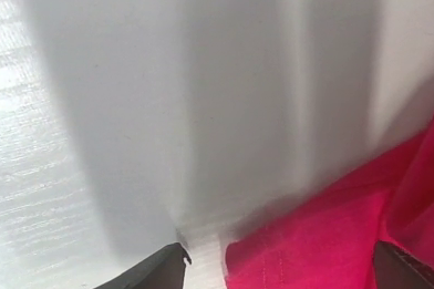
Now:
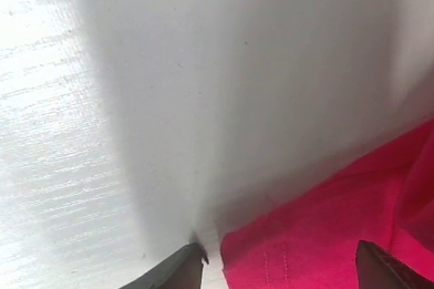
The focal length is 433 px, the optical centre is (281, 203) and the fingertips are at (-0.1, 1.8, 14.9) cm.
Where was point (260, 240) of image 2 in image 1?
[261, 250]
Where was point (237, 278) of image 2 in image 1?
[237, 285]
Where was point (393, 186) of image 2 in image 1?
[377, 201]
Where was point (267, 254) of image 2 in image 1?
[265, 261]
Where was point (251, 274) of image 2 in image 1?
[250, 280]
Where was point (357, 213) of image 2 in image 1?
[347, 223]
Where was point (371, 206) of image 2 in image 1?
[359, 218]
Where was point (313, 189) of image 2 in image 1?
[307, 202]
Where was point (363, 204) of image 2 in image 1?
[352, 215]
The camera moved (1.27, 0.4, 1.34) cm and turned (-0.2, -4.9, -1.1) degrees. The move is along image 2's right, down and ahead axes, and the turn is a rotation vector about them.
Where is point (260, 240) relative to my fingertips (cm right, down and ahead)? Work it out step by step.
Match in image 1: (261, 250)
Lens distortion: small
Without the rotation = (261, 250) rotated by (0.2, 4.9, 1.1) degrees = (297, 248)
Parallax in x = 297 - 260 = 37 px
Pixels from centre = 297 - 281 = 16 px
Depth = (focal length × move right - pixels from centre × move ahead) / parallax = (433 × 1.27 - 16 × 1.34) / 37 = (549.91 - 21.44) / 37 = 528.47 / 37 = 14.3 cm
Right of the camera = (x - centre x) × depth / focal length = (260 - 281) × 14.3 / 433 = -0.7 cm
Down from the camera = (y - centre y) × depth / focal length = (240 - 203) × 14.3 / 433 = 1.2 cm
Offset = (right, down, depth) - fingertips = (-0.7, 1.2, 14.3) - (-0.1, 1.8, 14.9) = (-0.6, -0.6, -0.6) cm
Between the fingers? yes
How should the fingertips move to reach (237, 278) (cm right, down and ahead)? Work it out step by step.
Match in image 1: (237, 285)
Lens distortion: small
Without the rotation = (237, 285) rotated by (0.2, 4.9, 1.1) degrees = (273, 283)
Parallax in x = 273 - 237 = 36 px
Pixels from centre = 273 - 281 = -8 px
Depth = (focal length × move right - pixels from centre × move ahead) / parallax = (433 × 1.27 - (-8) × 1.34) / 36 = (549.91 - (-10.72)) / 36 = 560.63 / 36 = 15.6 cm
Right of the camera = (x - centre x) × depth / focal length = (237 - 281) × 15.6 / 433 = -1.6 cm
Down from the camera = (y - centre y) × depth / focal length = (278 - 203) × 15.6 / 433 = 2.7 cm
Offset = (right, down, depth) - fingertips = (-1.6, 2.7, 15.6) - (-0.1, 1.8, 14.9) = (-1.5, 0.9, 0.7) cm
Between the fingers? maybe
